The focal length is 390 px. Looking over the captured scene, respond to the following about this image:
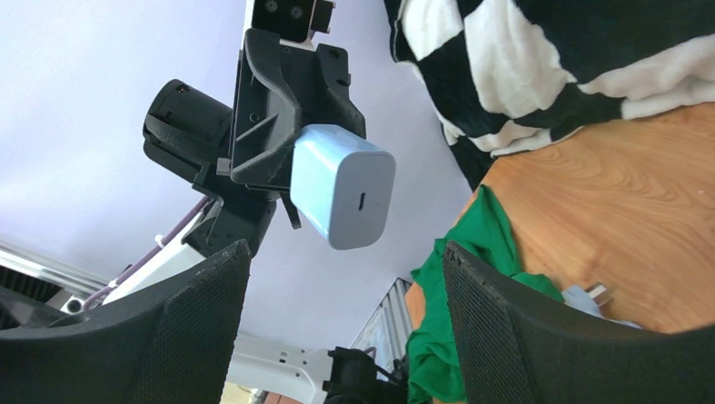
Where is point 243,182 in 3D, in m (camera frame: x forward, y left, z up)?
(0.227, 0.066, 0.012)

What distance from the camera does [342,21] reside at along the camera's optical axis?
2.151 ft

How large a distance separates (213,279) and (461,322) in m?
0.07

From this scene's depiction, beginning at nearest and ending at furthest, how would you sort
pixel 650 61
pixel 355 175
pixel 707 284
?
pixel 355 175
pixel 707 284
pixel 650 61

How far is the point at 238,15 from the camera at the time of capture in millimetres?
641

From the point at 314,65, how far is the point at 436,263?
47.6cm

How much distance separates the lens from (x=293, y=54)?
262 millimetres

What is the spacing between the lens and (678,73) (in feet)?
1.08

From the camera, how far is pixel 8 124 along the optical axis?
2.217 feet

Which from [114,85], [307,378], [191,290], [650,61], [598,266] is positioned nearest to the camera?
[191,290]

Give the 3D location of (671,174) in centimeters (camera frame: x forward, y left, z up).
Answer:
(36.8, -30.2, 2.6)

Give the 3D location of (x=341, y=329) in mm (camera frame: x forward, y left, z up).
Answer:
(888, 37, -287)

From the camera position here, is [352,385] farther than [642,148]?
Yes

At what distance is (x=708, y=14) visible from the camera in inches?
10.87

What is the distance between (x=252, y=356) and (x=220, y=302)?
17.28 inches

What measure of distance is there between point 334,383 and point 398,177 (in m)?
0.40

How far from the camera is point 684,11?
28.5 centimetres

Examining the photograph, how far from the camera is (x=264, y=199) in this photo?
13.85 inches

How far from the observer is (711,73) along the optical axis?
0.32 meters

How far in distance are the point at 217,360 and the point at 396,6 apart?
0.58 meters

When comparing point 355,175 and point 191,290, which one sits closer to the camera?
point 191,290

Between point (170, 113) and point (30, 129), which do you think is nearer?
point (170, 113)

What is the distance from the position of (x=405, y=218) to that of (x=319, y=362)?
35.6cm
